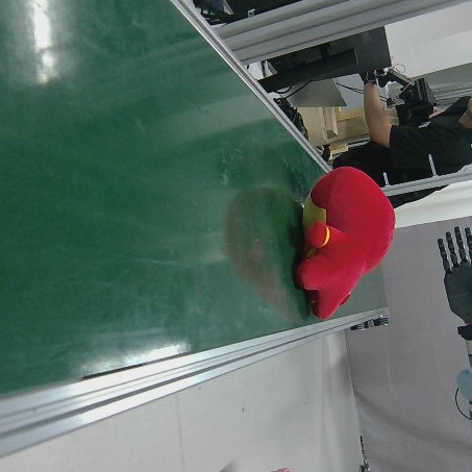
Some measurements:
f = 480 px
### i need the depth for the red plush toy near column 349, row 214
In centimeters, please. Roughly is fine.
58 centimetres or so.

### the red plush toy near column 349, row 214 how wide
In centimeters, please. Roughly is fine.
11 centimetres or so.

